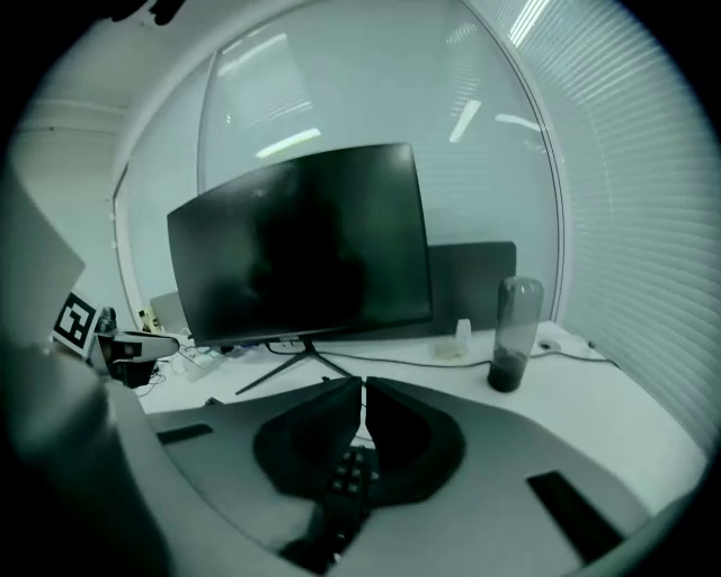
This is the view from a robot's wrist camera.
Prompt: Quick one: depth of point (241, 162), in inches?
Response: 17.2

Prompt: Range to point (330, 330), in inches?
Response: 13.3

Prompt: Could you estimate how far point (272, 380) is from the camera, in inches?
Response: 14.2

Prompt: camera to point (496, 175) longer than camera to point (292, 154)? (yes/no)
Response: No.

Prompt: Tell me if point (224, 268) is farther away than point (320, 143). (yes/no)
Response: No.

